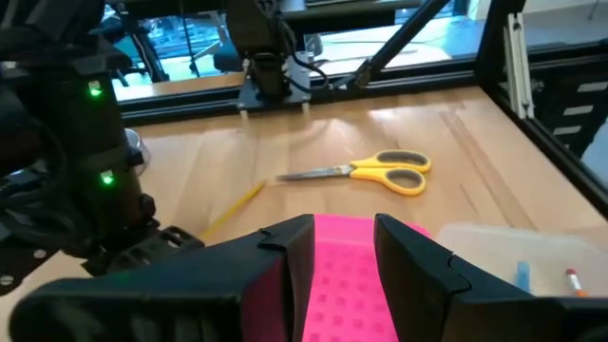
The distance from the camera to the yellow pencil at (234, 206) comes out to 37.6 centimetres.
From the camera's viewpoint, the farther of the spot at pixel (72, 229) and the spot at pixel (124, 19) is the spot at pixel (124, 19).
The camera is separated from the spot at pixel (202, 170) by 44.0 centimetres.
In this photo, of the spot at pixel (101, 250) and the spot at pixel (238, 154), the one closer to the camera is the spot at pixel (101, 250).
